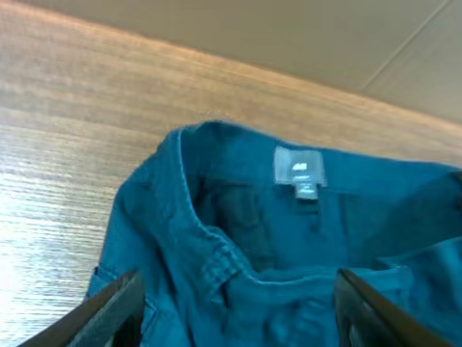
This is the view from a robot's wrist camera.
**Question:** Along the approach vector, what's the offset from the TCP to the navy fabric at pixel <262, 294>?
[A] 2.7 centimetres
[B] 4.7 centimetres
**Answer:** A

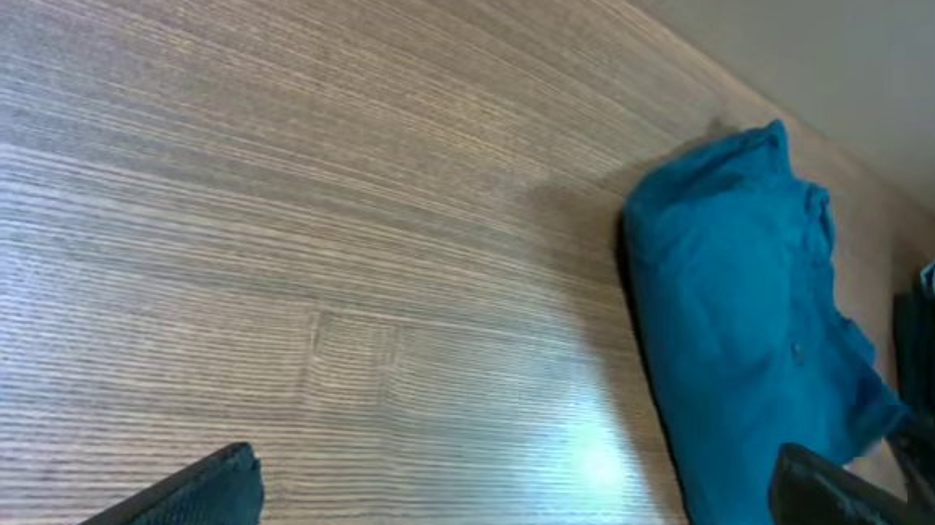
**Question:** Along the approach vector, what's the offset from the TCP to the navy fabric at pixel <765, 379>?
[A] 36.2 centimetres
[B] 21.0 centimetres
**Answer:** B

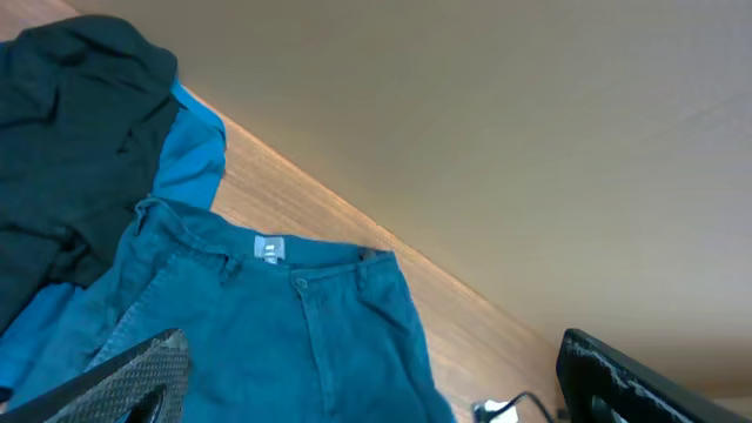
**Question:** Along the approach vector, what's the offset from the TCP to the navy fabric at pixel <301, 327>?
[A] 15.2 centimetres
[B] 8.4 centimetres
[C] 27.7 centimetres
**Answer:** C

